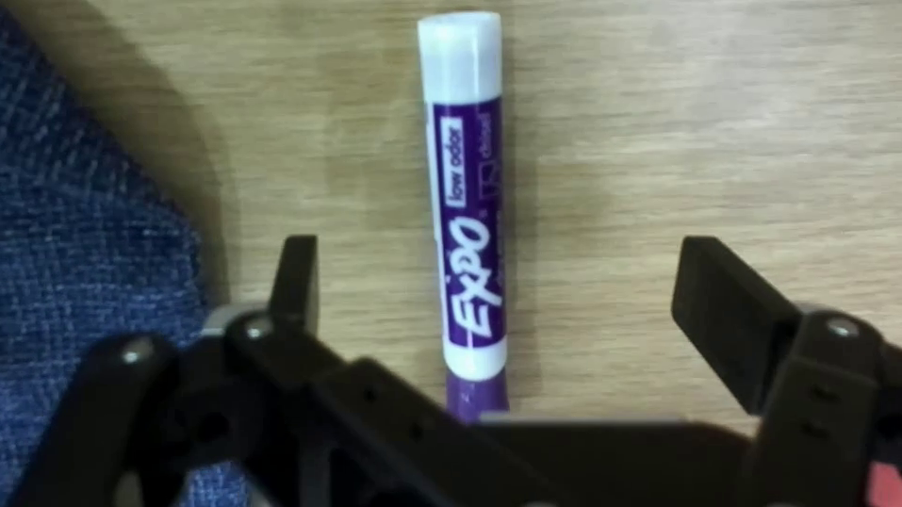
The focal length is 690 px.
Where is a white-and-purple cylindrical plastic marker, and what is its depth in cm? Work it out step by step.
Pixel: (467, 215)
Endpoints: (432, 217), (500, 215)
Apparent size = √((500 - 432)² + (217 - 215)²) = 68 px
Real size ≈ 1.6 cm
Distance from the camera = focal length × real size / apparent size = 690 × 1.6 / 68 = 16.2 cm
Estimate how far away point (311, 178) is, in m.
0.175
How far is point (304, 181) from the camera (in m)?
0.175
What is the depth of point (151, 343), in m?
0.111
